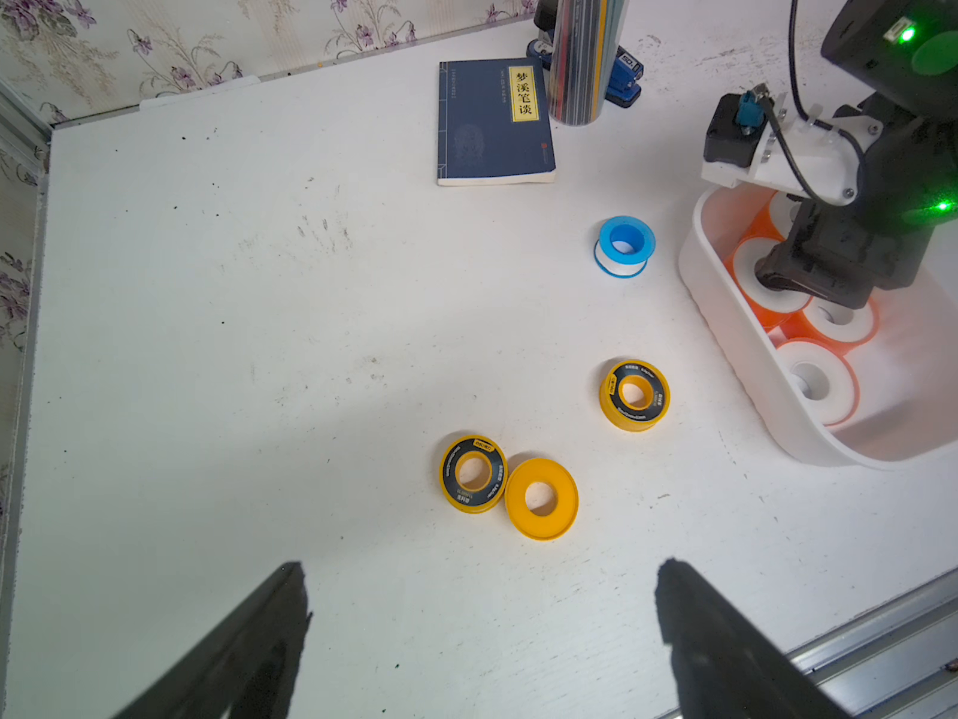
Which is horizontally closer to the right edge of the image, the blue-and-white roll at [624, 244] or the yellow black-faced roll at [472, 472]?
the blue-and-white roll
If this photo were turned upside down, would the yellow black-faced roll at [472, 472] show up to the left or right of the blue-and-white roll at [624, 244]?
right
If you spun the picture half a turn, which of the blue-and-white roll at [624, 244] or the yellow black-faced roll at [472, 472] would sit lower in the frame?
the blue-and-white roll
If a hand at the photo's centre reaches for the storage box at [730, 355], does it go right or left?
right
